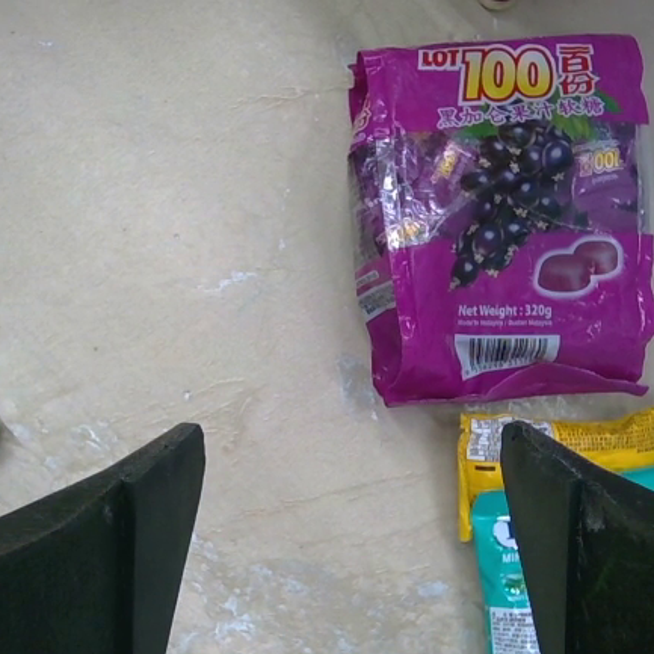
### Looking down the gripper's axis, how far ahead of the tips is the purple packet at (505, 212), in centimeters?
13.1 cm

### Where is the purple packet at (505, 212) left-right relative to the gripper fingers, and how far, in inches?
2.6 in right

